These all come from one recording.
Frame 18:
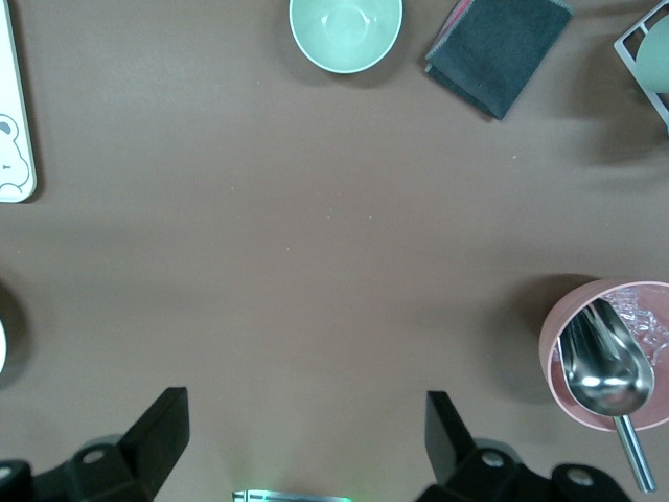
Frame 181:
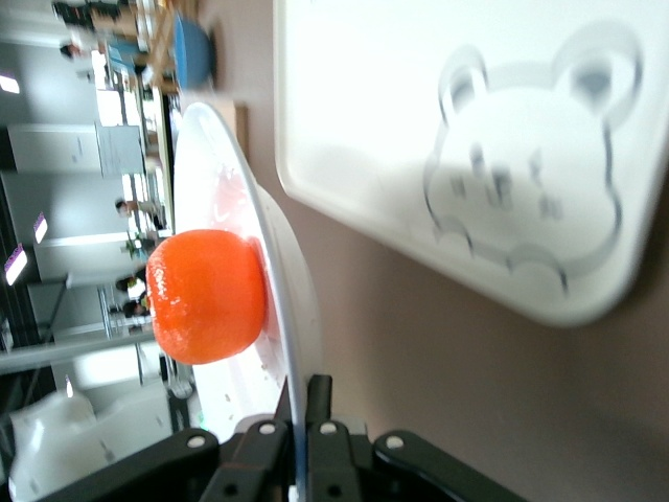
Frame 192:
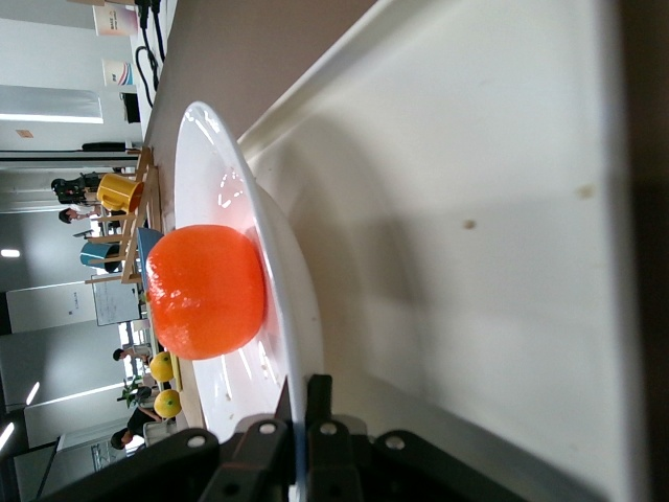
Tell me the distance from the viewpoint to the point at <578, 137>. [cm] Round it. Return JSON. {"answer_cm": 8}
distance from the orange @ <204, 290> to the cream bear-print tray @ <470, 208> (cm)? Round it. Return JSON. {"answer_cm": 14}
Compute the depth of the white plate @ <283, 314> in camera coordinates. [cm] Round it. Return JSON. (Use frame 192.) {"answer_cm": 13}
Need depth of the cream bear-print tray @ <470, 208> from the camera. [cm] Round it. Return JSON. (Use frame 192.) {"answer_cm": 11}
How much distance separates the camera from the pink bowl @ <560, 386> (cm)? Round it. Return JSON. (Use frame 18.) {"answer_cm": 49}
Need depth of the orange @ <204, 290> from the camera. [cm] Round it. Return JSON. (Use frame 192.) {"answer_cm": 20}
